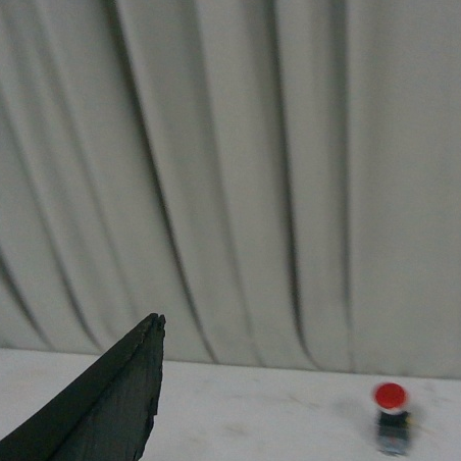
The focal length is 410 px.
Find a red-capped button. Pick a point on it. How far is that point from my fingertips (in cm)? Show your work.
Where the fingertips would meet: pixel (312, 315), depth ~ 10.0 cm
Red-capped button: pixel (392, 397), depth ~ 45.5 cm
Forward = object depth - fingertip depth = 45.5 - 10.0 = 35.5 cm
Right of the fingertips ~ 11.8 cm
Down from the fingertips ~ 17.2 cm
Total distance = sqrt(forward**2 + right**2 + down**2) = sqrt(35.5**2 + 11.8**2 + 17.2**2) = 41.2 cm
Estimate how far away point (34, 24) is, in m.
0.493
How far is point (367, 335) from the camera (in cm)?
55.8
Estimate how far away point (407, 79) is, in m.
0.404
